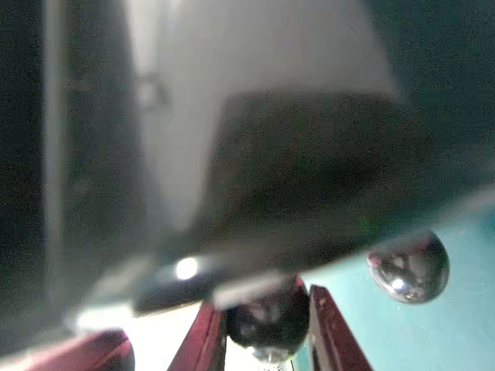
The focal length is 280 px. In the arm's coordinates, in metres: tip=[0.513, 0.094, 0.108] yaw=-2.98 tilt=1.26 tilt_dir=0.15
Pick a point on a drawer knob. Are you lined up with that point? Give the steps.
Drawer knob: pixel (268, 330)
Going straight down, the gripper lands at: (379, 272)
Gap right in the image ≈ 0.010 m (measured in the arm's xy plane; from this camera angle, the point appears left of the landing spot)
Gap up in the image ≈ 0.002 m
Image right, in the arm's axes = (cos(yaw), sin(yaw)) = (cos(-2.98), sin(-2.98)) = (-0.987, -0.161)
Image up, in the arm's axes = (-sin(yaw), cos(yaw)) = (0.161, -0.987)
Move = gap right × image right + gap up × image up = 0.010 × (-0.987, -0.161) + 0.002 × (0.161, -0.987) = (-0.010, -0.004) m
Target = tip + move = (0.513, 0.094) + (-0.010, -0.004) = (0.503, 0.090) m
Distance to move = √((-0.010)² + (-0.004)²) = 0.011 m
Lined up (within 0.02 m)? 0.011 < 0.02, so yes
